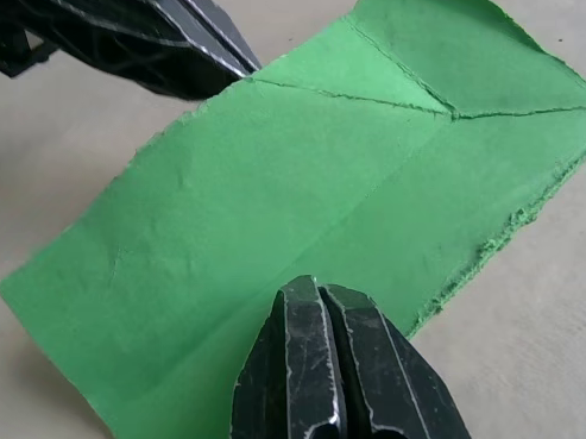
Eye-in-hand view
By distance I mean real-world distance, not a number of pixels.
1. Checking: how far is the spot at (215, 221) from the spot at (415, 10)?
9.4 cm
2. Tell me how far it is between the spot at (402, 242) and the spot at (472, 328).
2.5 cm
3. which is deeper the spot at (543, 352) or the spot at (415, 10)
the spot at (415, 10)
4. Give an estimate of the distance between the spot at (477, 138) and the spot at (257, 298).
7.1 cm
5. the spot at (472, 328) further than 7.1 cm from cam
yes
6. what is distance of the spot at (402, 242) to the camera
11.1 cm
